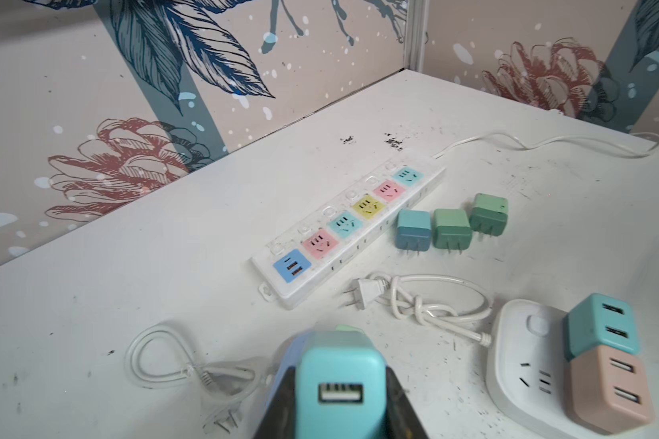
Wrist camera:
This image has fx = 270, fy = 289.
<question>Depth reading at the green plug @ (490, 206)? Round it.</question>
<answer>35 cm</answer>
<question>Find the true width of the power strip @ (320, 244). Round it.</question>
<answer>8 cm</answer>
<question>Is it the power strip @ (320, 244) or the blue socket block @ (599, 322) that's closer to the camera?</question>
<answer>the blue socket block</answer>
